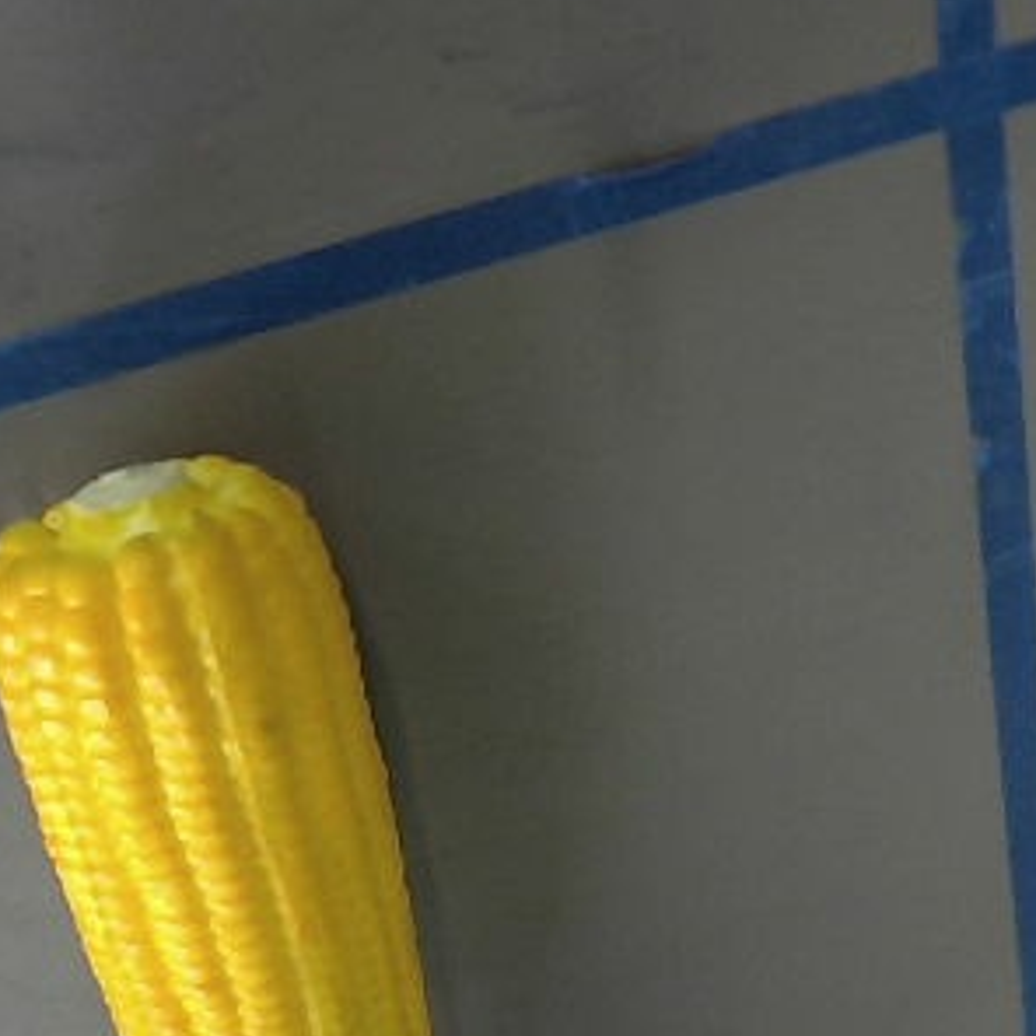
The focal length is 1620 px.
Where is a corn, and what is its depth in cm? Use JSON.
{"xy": [169, 631], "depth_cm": 21.1}
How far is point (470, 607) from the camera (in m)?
0.266
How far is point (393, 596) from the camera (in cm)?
26.3
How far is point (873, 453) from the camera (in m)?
0.269
